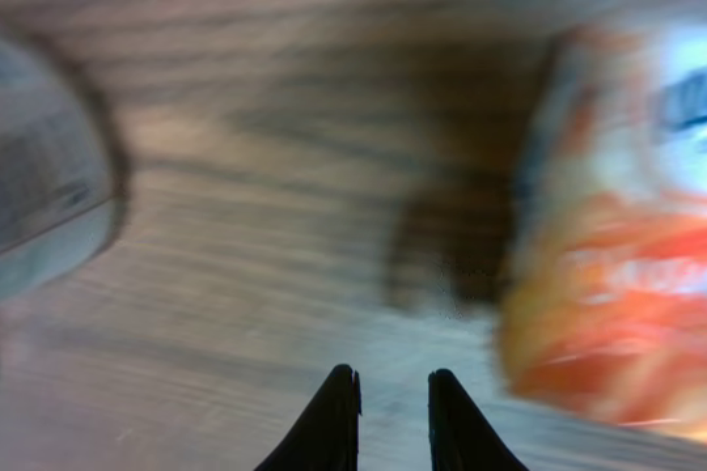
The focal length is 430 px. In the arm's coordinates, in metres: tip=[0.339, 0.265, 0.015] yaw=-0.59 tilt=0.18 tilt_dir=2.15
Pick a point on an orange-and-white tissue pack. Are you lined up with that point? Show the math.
Orange-and-white tissue pack: at (663, 332)
Where the gripper would land: (418, 332)
Gap right in the image ≈ 0.059 m
Gap up in the image ≈ 0.009 m
Image right, in the arm's axes = (cos(yaw), sin(yaw)) = (cos(-0.59), sin(-0.59)) = (0.831, -0.556)
Image up, in the arm's axes = (-sin(yaw), cos(yaw)) = (0.556, 0.831)
Move = gap right × image right + gap up × image up = 0.059 × (0.831, -0.556) + 0.009 × (0.556, 0.831) = (0.054, -0.025) m
Goal = tip + move = (0.339, 0.265) + (0.054, -0.025) = (0.393, 0.240) m
Length of the move = √(0.054² + (-0.025)²) = 0.060 m
Lined up (within 0.02 m)? 0.060 ≥ 0.02, so no
